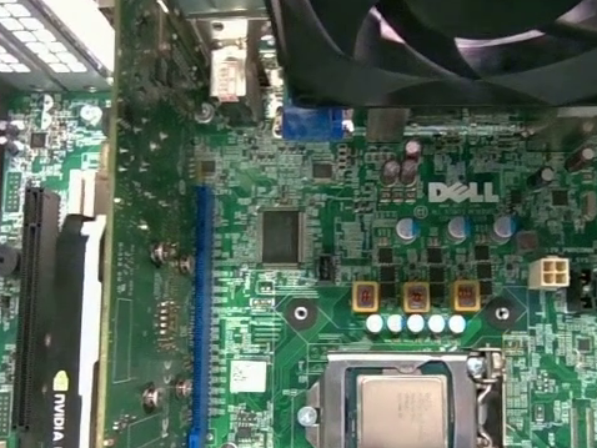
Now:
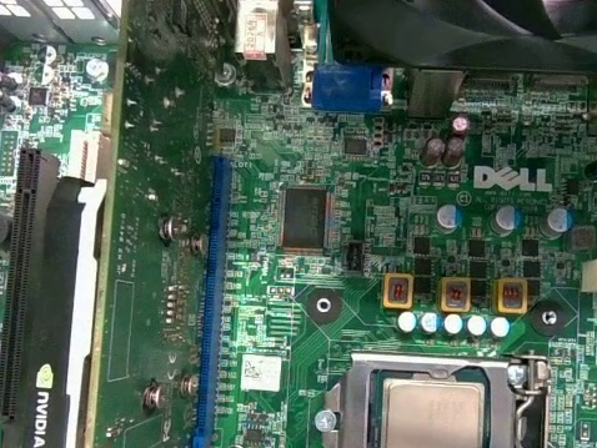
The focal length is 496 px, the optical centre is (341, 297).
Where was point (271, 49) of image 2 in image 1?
[242, 92]
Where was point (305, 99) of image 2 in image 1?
[276, 131]
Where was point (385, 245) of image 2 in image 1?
[353, 256]
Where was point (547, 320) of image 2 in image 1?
[500, 315]
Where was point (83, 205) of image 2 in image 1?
[86, 237]
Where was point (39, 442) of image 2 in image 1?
[58, 436]
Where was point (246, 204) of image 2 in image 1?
[228, 226]
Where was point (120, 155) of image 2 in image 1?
[116, 195]
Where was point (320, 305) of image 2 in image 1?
[298, 313]
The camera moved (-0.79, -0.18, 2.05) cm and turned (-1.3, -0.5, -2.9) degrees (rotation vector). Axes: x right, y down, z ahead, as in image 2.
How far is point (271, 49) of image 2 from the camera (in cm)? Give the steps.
In image 1: (242, 92)
Lens distortion: small
Corrected for the turn = (242, 92) rotated by (1.3, 0.5, 2.9) degrees = (256, 74)
Disparity in y = 74 - 49 = 25 px
Pixels from centre = 74 - 297 = -223 px
Depth = (focal length * move down - pixels from centre * move ahead) / disparity = (496 * (-0.18) - (-223) * 2.05) / 25 = (-89.28 - (-457.15)) / 25 = 367.87 / 25 = 14.7 cm
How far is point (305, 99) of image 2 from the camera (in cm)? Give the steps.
In image 1: (276, 131)
Lens distortion: small
Corrected for the turn = (276, 131) rotated by (1.3, 0.5, 2.9) degrees = (289, 116)
Disparity in y = 116 - 99 = 17 px
Pixels from centre = 116 - 297 = -181 px
Depth = (focal length * move down - pixels from centre * move ahead) / disparity = (496 * (-0.18) - (-181) * 2.05) / 17 = (-89.28 - (-371.05)) / 17 = 281.77 / 17 = 16.6 cm
